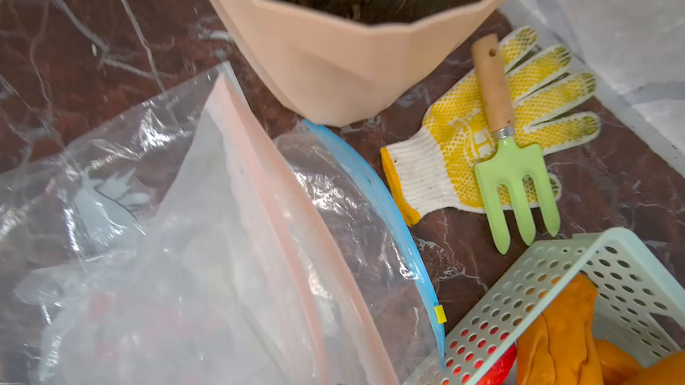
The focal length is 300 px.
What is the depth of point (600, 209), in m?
0.313
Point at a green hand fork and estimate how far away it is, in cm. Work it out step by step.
Position in the image: (515, 162)
Opposite edges: (475, 42), (530, 243)
Size in pixels = sqrt((530 - 475)**2 + (243 - 42)**2) = 208 px
Physical size ~ 18.9 cm
Depth = focal length * physical size / size in pixels = 300 * 18.9 / 208 = 27.3 cm
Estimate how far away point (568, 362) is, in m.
0.226
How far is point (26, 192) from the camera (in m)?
0.291
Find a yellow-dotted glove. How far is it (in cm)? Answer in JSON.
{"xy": [428, 165], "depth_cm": 29.2}
